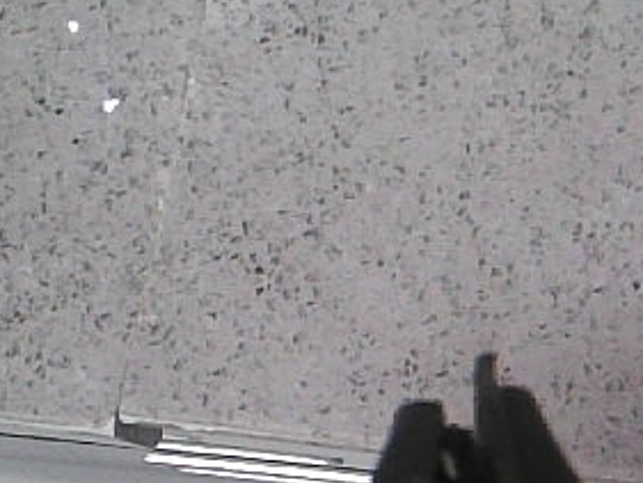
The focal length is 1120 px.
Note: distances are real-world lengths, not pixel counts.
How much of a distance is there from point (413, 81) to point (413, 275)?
0.055 meters

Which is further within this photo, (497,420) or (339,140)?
(339,140)

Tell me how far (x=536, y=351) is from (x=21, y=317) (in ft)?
0.441

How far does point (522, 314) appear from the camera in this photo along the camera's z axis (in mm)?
286

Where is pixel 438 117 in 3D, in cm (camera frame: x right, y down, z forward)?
(3.2, -3.4, 30.5)

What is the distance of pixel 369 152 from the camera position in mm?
305

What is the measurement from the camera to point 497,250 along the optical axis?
11.49 inches

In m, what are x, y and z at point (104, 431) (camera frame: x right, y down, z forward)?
(-0.054, 0.048, 0.297)

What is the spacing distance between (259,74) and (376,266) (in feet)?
0.215

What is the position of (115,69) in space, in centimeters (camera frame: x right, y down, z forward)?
(-5.8, -4.9, 32.5)

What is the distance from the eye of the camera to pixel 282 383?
0.292 m

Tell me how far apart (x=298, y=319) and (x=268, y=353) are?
0.037 ft

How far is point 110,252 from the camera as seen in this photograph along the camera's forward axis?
0.309 m

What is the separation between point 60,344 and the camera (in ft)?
0.998

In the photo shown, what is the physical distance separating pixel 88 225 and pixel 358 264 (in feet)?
0.243

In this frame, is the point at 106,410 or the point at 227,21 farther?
the point at 227,21

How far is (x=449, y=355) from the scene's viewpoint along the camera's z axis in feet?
0.940

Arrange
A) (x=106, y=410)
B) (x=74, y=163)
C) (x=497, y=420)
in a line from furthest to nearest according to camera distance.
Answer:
(x=74, y=163) > (x=106, y=410) > (x=497, y=420)

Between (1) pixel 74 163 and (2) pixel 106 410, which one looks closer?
(2) pixel 106 410

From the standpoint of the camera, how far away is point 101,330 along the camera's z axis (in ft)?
0.996

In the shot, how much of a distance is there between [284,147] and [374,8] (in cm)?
4.8

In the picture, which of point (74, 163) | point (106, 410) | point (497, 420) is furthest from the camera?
point (74, 163)

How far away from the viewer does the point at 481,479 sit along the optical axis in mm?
96
